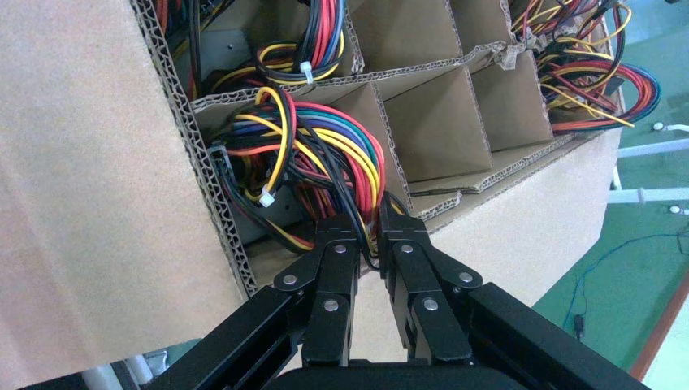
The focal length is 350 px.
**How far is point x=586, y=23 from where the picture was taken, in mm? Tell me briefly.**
The camera is separated from point x=586, y=23 by 274 mm.

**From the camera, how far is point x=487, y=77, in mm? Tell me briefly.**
Point x=487, y=77 has a depth from the camera of 314 mm.

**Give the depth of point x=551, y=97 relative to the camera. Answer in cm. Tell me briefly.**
The depth of point x=551, y=97 is 30.4 cm.

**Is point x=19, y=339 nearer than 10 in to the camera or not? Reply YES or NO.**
YES

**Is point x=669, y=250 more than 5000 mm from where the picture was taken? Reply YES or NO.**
NO

